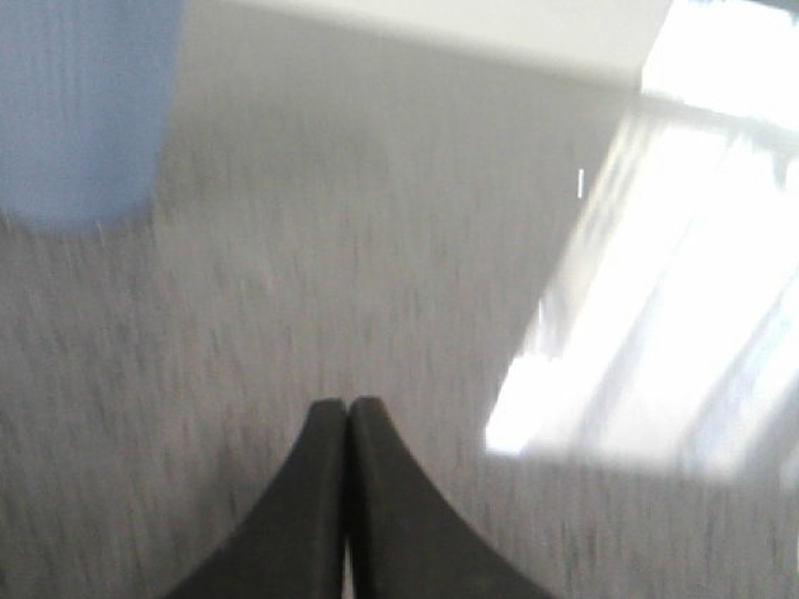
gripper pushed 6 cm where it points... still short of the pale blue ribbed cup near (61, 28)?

yes

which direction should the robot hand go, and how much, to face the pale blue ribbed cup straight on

7.8 cm to the left; 6.5 cm up

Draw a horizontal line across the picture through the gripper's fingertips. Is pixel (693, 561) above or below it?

below

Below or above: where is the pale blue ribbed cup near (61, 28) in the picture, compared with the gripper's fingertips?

above

